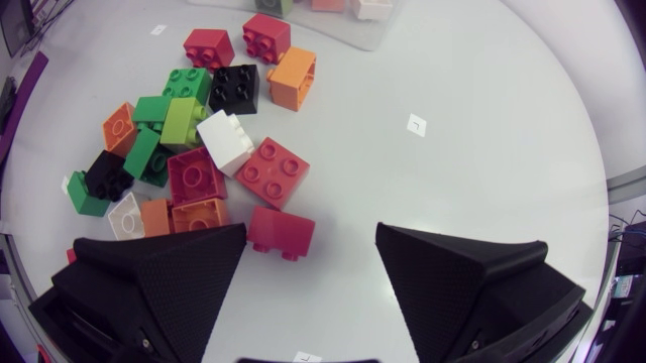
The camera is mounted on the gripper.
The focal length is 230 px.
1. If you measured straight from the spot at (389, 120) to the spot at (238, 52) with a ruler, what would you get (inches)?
About 5.4 in.
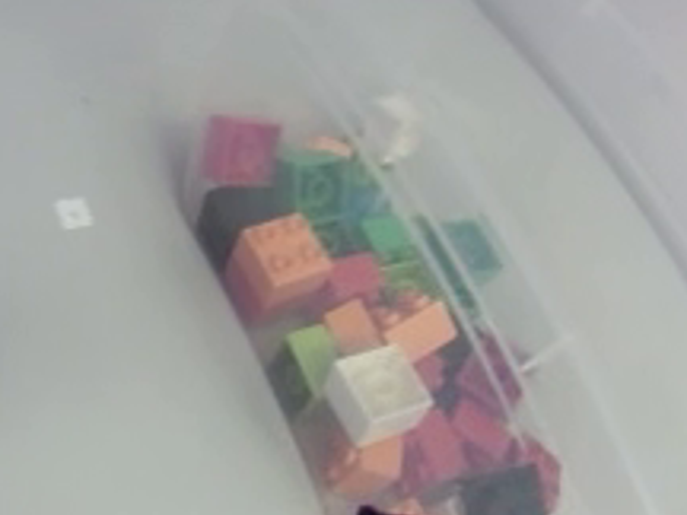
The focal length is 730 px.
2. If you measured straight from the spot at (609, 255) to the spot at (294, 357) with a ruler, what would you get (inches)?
About 6.3 in.
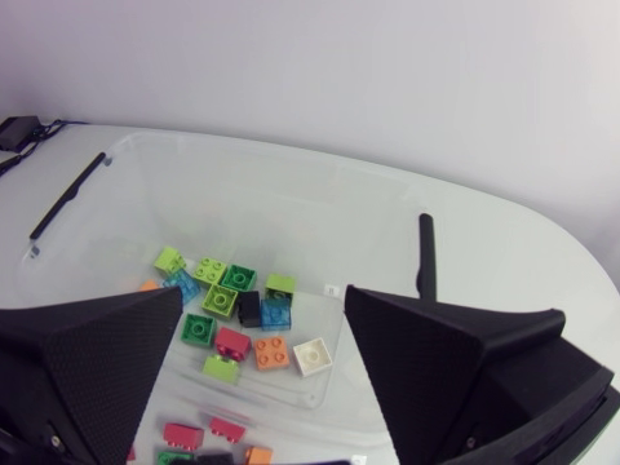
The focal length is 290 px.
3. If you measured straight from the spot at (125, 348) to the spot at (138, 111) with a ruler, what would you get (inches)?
About 25.5 in.
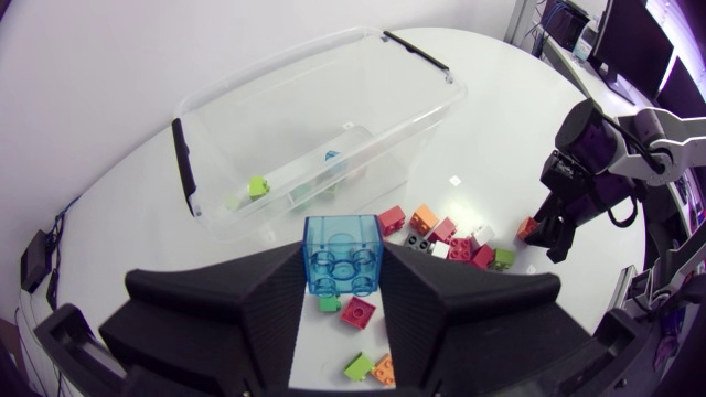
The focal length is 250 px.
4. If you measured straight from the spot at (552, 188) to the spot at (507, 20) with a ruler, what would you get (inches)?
About 51.8 in.
